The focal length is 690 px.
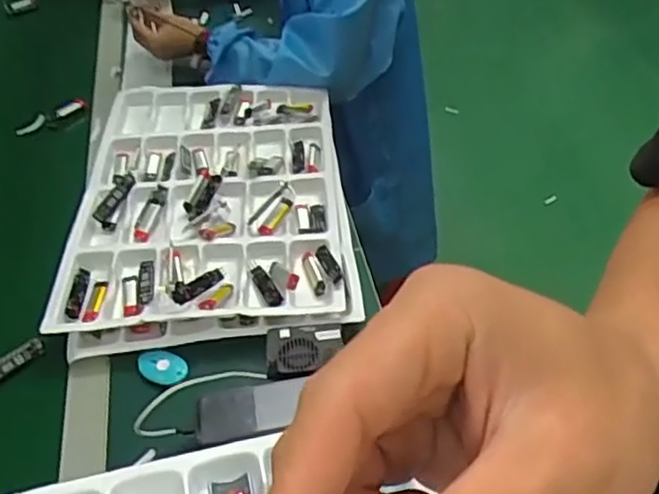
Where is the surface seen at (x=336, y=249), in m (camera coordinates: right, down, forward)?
(0.009, 0.003, 0.785)

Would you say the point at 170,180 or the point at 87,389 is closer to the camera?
the point at 87,389

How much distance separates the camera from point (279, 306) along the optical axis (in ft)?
2.33

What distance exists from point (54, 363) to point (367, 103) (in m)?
0.62

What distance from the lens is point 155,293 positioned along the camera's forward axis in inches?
28.50

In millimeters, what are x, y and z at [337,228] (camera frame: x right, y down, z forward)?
(10, -21, 810)

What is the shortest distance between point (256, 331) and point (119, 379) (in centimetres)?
14.3

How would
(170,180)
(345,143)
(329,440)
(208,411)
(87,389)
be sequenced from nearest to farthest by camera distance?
1. (329,440)
2. (208,411)
3. (87,389)
4. (170,180)
5. (345,143)

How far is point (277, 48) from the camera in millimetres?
1004

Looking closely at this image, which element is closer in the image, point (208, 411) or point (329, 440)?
point (329, 440)

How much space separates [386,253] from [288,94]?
552 millimetres

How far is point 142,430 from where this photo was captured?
24.77 inches

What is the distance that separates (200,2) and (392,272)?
2.228 ft

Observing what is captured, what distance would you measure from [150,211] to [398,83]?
51.3 centimetres

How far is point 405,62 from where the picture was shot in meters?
1.14

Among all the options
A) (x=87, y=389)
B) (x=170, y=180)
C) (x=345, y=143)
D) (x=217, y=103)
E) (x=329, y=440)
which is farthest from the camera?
(x=345, y=143)

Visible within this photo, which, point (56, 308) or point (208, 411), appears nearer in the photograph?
point (208, 411)

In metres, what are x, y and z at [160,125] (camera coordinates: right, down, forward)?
(-0.232, -0.167, 0.955)

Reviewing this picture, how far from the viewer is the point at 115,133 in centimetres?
93.3

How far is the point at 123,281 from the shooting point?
2.502 feet

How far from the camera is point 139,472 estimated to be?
1.480 feet

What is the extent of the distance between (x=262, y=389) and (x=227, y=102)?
0.48m

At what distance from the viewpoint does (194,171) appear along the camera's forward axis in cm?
87.3
